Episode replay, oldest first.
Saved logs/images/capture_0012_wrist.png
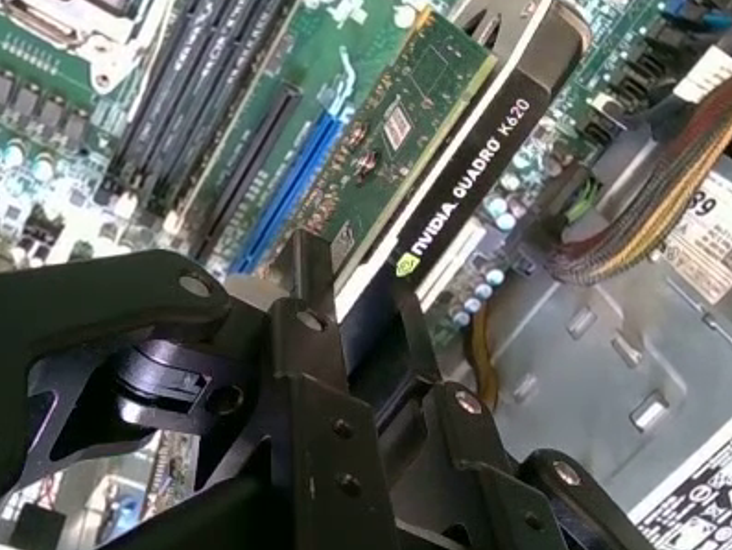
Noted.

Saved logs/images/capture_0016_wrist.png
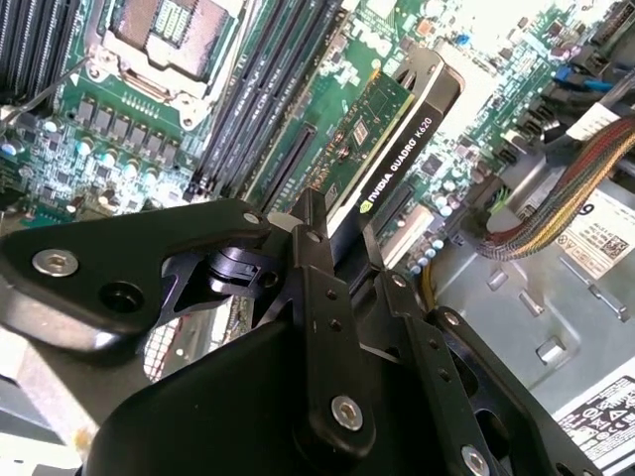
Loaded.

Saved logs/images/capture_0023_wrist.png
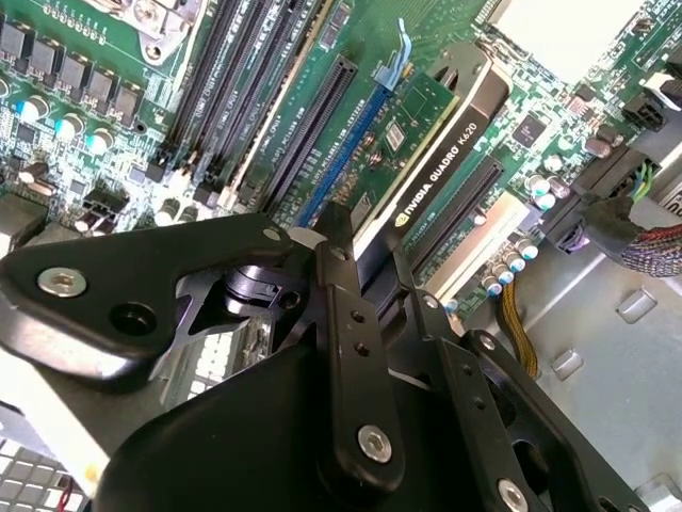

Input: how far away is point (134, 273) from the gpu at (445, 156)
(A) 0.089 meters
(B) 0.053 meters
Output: A
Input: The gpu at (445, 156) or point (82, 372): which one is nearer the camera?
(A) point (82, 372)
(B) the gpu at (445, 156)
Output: A
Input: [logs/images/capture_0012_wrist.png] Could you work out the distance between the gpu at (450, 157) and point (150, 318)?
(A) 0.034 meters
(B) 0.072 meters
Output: B
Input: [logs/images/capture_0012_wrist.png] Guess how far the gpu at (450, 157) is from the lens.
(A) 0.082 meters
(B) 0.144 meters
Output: B
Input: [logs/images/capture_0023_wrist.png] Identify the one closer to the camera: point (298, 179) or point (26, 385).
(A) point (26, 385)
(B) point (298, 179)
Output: A
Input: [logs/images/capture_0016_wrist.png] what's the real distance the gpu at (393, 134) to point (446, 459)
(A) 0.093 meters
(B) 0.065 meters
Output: A
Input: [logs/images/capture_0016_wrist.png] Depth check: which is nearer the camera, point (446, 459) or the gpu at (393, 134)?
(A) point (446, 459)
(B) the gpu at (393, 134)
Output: A
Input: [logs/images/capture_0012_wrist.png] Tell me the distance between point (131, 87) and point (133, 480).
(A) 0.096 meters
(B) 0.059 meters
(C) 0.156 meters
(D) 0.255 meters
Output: C
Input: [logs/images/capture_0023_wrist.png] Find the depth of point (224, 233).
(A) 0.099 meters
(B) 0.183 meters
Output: A
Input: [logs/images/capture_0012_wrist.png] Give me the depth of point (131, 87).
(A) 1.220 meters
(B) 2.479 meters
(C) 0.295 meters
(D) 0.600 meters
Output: C
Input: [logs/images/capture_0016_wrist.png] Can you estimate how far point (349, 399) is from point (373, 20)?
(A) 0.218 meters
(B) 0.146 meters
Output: A
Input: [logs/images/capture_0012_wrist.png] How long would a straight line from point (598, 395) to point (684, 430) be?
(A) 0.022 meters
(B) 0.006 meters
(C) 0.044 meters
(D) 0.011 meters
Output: C
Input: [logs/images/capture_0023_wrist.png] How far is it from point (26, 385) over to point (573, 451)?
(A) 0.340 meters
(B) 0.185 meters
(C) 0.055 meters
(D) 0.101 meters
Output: D
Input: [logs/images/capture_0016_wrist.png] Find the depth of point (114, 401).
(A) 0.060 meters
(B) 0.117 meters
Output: A
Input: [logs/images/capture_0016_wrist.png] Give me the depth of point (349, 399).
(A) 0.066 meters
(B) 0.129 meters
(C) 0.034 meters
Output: A
